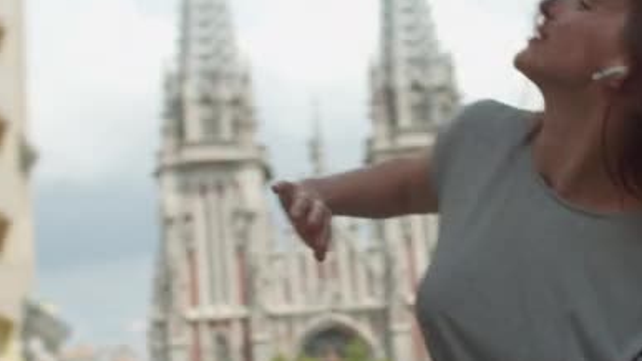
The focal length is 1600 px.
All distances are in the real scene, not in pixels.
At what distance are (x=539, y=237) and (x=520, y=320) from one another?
5.5 inches

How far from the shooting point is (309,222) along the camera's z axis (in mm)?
2745

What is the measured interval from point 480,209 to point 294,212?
36 cm

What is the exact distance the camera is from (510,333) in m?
2.42

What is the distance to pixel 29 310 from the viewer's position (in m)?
29.7

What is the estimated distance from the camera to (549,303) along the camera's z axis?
2404mm

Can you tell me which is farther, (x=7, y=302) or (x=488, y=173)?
(x=7, y=302)

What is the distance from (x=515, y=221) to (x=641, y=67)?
1.04 feet

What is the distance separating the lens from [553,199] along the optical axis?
8.26 feet

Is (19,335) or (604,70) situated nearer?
(604,70)

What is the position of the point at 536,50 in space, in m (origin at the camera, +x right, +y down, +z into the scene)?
(0.35, -0.21, 2.57)

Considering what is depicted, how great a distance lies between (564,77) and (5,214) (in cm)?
2480

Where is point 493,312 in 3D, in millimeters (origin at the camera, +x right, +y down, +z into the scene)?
(265, 203, 2448)

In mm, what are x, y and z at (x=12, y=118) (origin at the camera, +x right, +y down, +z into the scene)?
(-5278, -1064, 27497)

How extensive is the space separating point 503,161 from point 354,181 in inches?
13.1

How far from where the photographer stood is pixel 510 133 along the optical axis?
271cm

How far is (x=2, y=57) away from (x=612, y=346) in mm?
26080

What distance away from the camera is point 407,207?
114 inches

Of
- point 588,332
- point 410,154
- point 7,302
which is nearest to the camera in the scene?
point 588,332

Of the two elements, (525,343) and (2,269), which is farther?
(2,269)

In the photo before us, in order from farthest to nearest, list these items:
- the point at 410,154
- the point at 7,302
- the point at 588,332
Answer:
the point at 7,302
the point at 410,154
the point at 588,332

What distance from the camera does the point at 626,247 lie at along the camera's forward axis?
7.85 ft

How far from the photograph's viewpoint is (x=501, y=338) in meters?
2.43
